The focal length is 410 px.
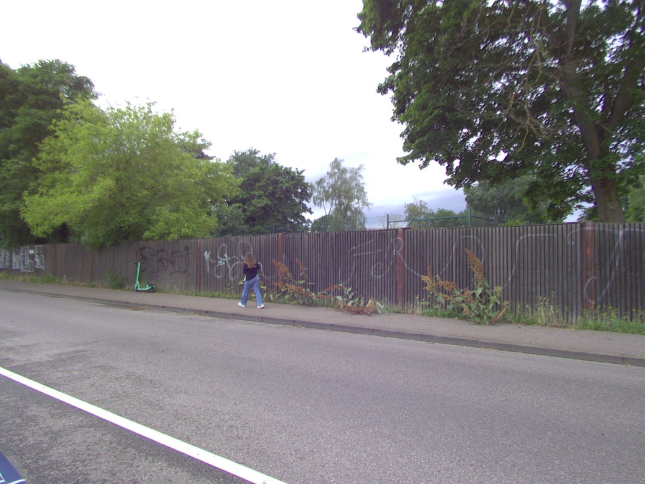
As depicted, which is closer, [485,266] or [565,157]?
[485,266]

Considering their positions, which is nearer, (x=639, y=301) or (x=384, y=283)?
(x=639, y=301)

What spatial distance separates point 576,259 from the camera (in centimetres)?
849

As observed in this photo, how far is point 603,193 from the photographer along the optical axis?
15879 millimetres

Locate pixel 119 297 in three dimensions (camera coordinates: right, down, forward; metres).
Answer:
(-7.50, 1.98, 14.96)

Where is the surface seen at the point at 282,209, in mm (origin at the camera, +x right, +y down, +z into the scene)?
(-6454, -4965, 65125)

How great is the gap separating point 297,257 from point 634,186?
14136 millimetres

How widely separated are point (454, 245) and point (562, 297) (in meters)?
2.41

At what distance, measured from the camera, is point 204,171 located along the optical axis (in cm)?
1714

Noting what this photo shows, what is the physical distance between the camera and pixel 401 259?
1052cm

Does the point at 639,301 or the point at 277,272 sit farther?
the point at 277,272

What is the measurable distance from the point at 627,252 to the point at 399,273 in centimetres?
465

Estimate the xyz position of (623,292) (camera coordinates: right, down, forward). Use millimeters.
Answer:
(5740, 935, 8046)

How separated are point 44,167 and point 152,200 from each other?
941cm

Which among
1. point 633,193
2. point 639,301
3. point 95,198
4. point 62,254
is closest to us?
point 639,301

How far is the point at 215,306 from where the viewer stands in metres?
11.9

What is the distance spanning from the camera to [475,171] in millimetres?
17039

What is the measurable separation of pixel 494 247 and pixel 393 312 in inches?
109

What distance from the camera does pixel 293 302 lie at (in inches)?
471

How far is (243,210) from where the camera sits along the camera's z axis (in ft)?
220

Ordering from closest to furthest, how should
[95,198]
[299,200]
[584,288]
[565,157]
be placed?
[584,288] → [95,198] → [565,157] → [299,200]

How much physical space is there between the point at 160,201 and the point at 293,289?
9024mm

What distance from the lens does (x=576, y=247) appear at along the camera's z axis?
8.48 m
